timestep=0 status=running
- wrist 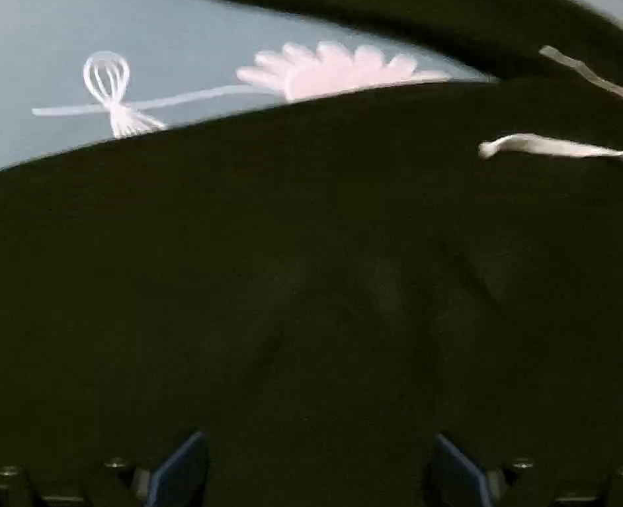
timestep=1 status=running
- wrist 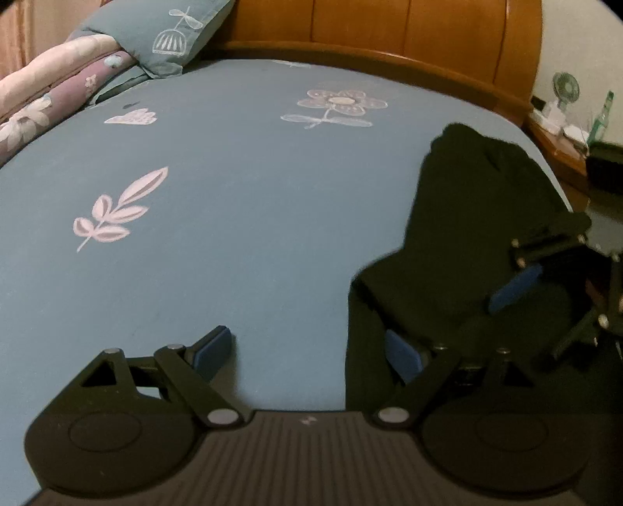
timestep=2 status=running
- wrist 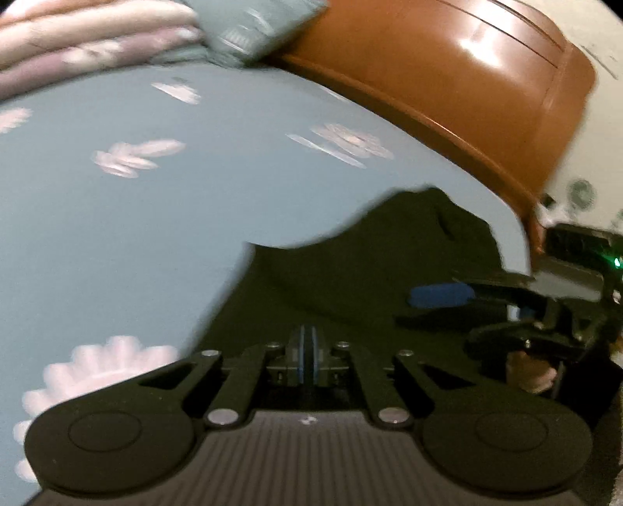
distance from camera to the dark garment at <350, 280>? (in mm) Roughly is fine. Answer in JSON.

{"result_mm": 254}

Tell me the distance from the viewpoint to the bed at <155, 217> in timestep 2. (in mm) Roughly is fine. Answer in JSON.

{"result_mm": 248}

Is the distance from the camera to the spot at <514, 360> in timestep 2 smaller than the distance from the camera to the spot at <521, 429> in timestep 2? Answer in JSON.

{"result": false}

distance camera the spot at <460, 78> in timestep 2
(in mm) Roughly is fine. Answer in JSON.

{"result_mm": 593}

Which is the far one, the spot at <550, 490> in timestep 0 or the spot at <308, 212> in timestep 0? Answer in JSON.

{"result": "spot at <308, 212> in timestep 0"}

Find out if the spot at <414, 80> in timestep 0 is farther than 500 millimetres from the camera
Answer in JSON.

{"result": false}

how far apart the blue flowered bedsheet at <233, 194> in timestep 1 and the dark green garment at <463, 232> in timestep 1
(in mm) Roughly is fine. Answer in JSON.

{"result_mm": 199}

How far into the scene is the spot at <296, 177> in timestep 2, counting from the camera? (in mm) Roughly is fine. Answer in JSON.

{"result_mm": 371}

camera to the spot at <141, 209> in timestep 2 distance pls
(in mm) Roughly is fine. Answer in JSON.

{"result_mm": 247}

